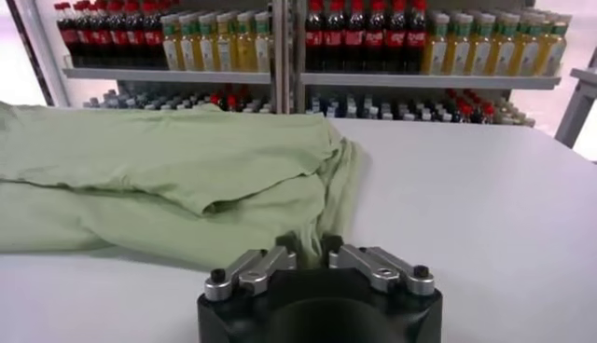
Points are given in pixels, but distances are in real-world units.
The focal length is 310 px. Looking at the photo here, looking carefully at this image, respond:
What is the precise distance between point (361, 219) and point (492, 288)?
0.344 ft

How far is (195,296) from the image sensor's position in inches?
7.66

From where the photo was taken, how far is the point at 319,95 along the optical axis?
1365 mm

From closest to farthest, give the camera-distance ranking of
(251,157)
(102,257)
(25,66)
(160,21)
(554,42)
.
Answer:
(102,257) < (251,157) < (554,42) < (160,21) < (25,66)

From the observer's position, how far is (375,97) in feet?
4.39

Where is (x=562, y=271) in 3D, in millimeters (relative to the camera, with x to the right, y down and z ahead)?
(184, 68, 216)

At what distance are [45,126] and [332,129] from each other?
42.9 centimetres

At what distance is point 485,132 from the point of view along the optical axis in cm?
43.6

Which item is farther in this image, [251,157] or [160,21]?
[160,21]

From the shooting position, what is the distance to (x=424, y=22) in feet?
3.40

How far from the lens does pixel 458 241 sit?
0.791 feet

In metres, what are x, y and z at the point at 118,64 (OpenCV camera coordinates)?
(-0.731, -0.440, 1.225)

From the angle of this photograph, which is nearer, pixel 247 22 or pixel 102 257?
pixel 102 257

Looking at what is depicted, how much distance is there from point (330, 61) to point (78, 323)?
1.10 metres

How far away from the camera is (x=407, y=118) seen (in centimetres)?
116.1

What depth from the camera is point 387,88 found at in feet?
4.39

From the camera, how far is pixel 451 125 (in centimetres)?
46.3

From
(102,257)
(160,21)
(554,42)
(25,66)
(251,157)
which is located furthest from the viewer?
(25,66)

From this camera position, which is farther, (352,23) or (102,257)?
(352,23)

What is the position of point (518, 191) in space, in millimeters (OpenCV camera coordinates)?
(214, 16, 304)

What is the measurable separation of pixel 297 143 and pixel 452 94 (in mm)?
1110

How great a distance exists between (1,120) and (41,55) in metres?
1.90

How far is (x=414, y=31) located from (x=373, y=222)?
992 mm
